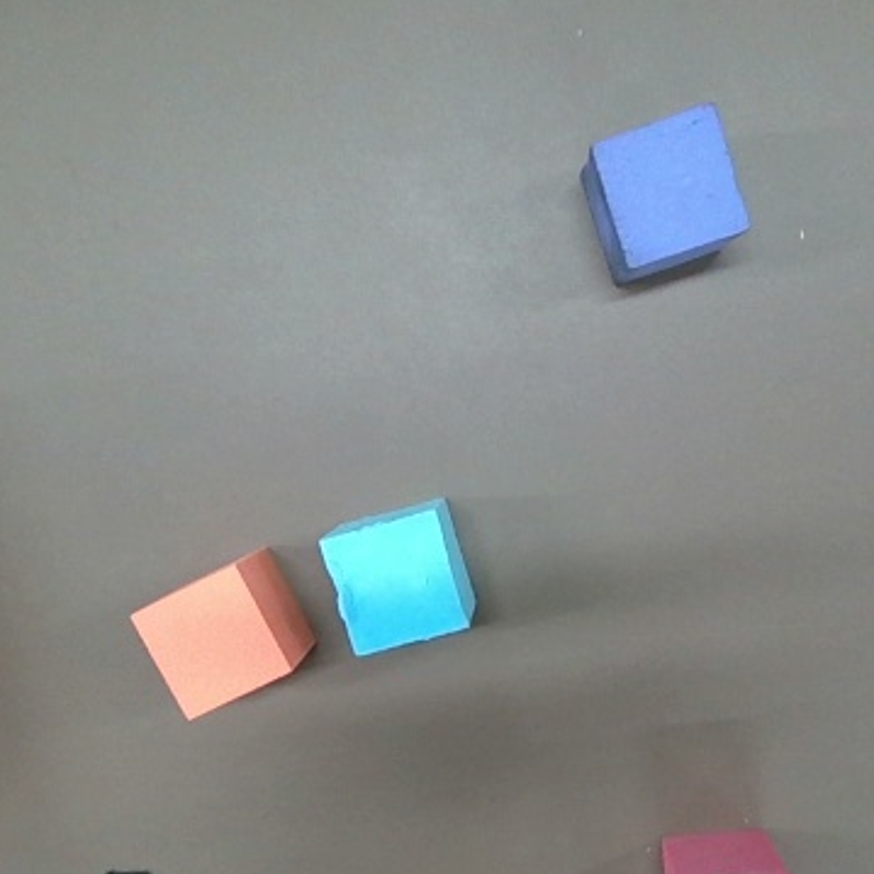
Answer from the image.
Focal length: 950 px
(1) Can I get the width of the orange block at (222, 639)?
[A] 0.078 m [B] 0.151 m
Solution: [A]
(2) Can I get the width of the sky-blue block at (395, 566)?
[A] 0.061 m [B] 0.032 m
Solution: [A]
(3) How far is the sky-blue block at (395, 566) from the orange block at (222, 639)?
[A] 0.139 m [B] 0.062 m [C] 0.093 m [D] 0.042 m
Solution: [C]
